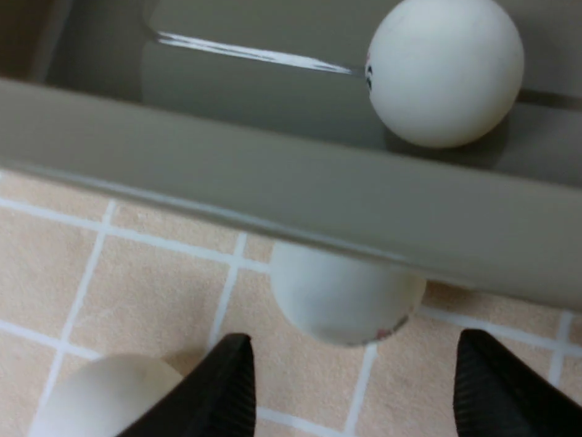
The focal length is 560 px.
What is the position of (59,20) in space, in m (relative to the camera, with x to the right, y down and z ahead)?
(-0.083, -0.072, 0.212)

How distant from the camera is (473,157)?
6.22 inches

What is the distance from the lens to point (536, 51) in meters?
0.159

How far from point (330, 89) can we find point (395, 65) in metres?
0.043

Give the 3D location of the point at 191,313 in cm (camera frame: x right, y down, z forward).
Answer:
(-3.0, 2.9, 17.4)

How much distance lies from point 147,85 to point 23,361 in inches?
3.88

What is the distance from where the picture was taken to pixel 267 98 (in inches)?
7.14

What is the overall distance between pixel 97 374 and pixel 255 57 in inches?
4.23

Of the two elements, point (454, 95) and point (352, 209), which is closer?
point (352, 209)

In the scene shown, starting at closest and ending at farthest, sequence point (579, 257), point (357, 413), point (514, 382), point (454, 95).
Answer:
point (579, 257)
point (514, 382)
point (454, 95)
point (357, 413)

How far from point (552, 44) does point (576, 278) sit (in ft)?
0.389

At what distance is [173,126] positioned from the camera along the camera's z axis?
0.271 feet

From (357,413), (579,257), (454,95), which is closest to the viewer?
(579,257)

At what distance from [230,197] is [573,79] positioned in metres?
0.122

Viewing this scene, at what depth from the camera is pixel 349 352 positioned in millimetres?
157

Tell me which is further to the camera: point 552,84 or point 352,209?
point 552,84

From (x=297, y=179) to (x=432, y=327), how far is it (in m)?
0.093

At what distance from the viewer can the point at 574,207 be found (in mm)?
65

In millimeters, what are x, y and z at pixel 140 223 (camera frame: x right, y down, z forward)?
(-48, 2, 186)

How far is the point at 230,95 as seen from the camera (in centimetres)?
18.6

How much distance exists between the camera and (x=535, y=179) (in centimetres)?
15.2

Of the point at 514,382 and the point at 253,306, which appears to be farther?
the point at 253,306

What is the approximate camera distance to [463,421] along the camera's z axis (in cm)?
10.7
